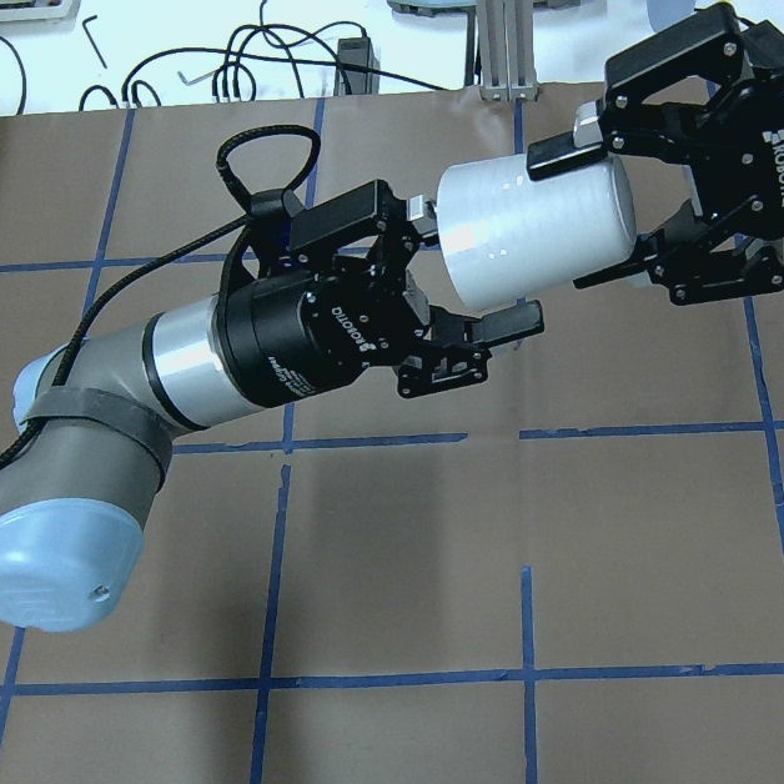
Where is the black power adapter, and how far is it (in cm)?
(358, 51), 121.2 cm
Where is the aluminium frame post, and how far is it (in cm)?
(506, 28), 97.4 cm
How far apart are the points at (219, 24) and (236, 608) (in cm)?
90.4
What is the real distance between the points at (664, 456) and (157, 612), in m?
0.51
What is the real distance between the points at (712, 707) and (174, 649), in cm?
49.4
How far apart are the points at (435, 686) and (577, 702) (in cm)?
12.8
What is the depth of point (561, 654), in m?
0.79
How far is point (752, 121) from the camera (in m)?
0.38
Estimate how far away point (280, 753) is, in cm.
76.9
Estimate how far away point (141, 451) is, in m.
0.50
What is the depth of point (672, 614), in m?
0.80
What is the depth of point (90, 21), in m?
1.29
